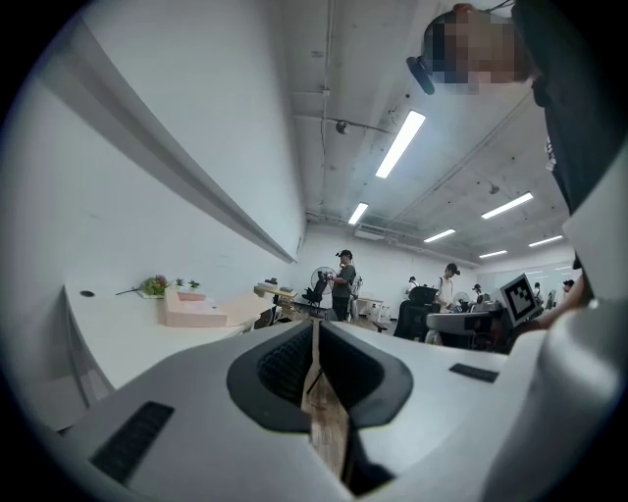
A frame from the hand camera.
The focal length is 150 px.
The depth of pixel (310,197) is 403.0 centimeters.
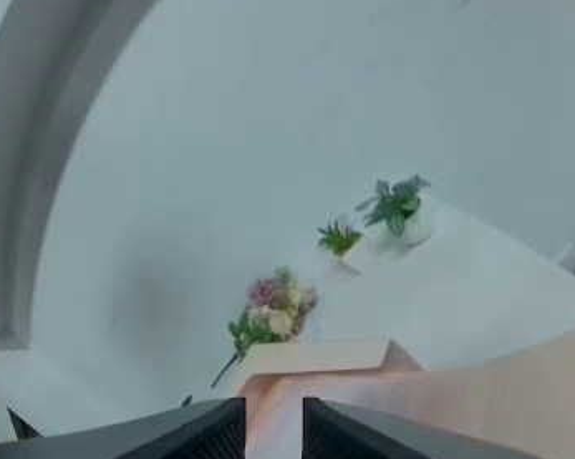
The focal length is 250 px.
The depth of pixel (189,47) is 37.1 centimeters.
